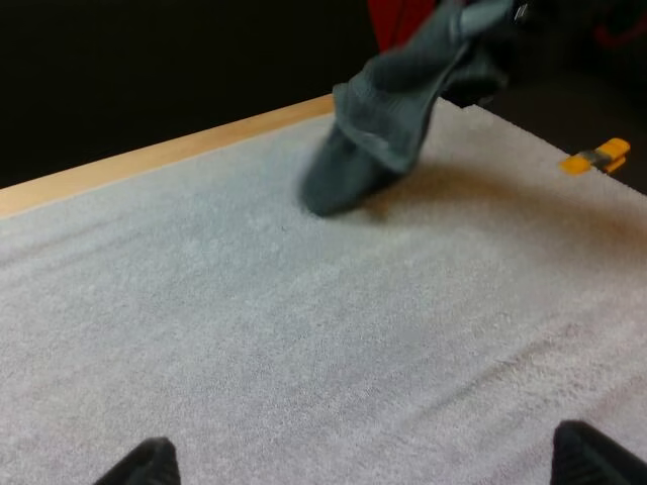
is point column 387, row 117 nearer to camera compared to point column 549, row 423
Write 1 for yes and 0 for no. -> 0
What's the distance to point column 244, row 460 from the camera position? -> 43.5 cm from the camera.
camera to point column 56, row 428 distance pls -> I'd estimate 45.0 cm.
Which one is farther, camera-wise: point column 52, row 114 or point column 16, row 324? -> Point column 52, row 114.
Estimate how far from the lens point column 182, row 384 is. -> About 48.3 cm from the camera.
